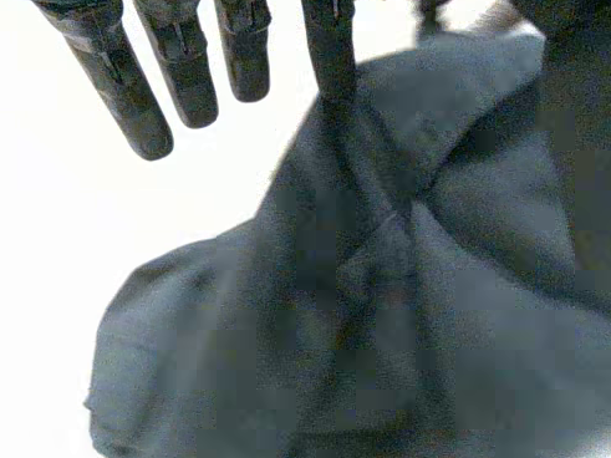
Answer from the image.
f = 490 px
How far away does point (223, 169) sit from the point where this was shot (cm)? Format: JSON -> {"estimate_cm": 78.1}
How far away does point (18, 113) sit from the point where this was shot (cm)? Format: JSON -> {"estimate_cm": 64.3}
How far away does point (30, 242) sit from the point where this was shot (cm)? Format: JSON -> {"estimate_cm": 66.7}
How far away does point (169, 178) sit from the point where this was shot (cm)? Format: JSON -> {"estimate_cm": 74.4}
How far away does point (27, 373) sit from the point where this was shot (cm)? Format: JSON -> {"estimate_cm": 46.6}
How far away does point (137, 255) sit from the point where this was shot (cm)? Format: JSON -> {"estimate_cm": 73.5}
